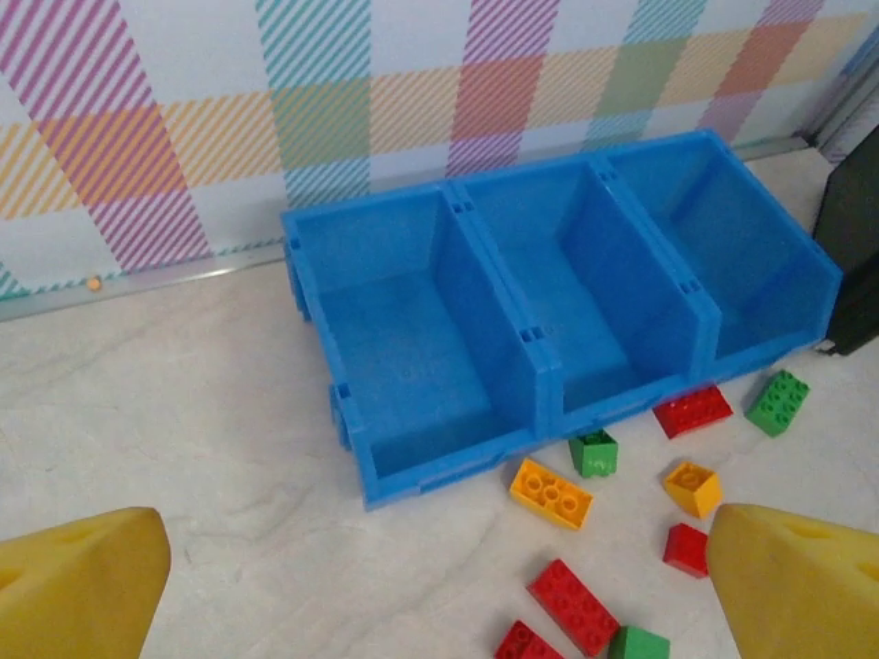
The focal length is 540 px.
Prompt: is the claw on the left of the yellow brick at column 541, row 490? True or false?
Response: true

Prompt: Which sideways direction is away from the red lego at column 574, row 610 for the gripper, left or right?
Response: left

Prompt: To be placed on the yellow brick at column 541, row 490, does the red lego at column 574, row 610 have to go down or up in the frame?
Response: up

